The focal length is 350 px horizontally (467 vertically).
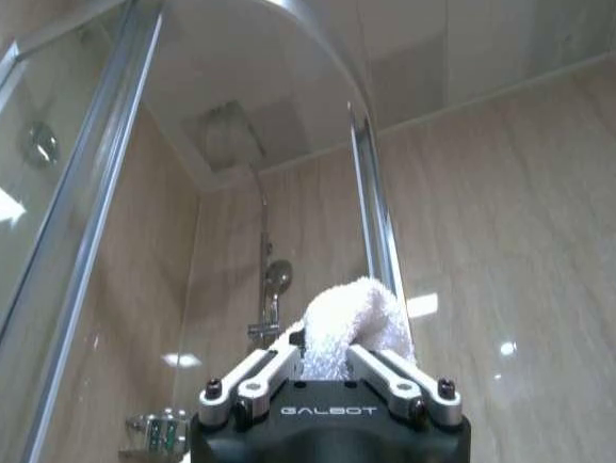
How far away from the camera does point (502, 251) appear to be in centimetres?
101.6

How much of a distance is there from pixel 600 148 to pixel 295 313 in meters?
0.999

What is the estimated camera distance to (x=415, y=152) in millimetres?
1282

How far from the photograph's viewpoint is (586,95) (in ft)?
3.792

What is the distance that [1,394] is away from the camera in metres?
0.350

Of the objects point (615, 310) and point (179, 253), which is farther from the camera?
point (179, 253)

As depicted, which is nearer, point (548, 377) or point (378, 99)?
point (548, 377)

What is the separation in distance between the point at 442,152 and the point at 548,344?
1.876 feet

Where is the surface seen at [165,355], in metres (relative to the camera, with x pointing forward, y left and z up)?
(1.137, 0.471, -0.307)

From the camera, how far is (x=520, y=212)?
41.29 inches

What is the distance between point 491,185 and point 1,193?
1290 mm

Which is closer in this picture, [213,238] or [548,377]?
[548,377]

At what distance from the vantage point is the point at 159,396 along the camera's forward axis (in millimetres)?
1077

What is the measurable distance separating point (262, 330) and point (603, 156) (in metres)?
1.099

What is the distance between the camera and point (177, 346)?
3.919 feet

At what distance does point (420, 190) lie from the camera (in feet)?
3.935

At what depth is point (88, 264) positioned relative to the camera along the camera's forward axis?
442 mm

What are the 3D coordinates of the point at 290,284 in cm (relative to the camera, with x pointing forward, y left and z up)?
(118.7, 6.0, -13.4)

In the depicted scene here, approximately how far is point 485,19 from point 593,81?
1.312 ft

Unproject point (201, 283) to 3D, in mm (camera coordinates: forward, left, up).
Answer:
(1298, 400, -145)

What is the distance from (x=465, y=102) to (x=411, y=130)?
0.209 metres
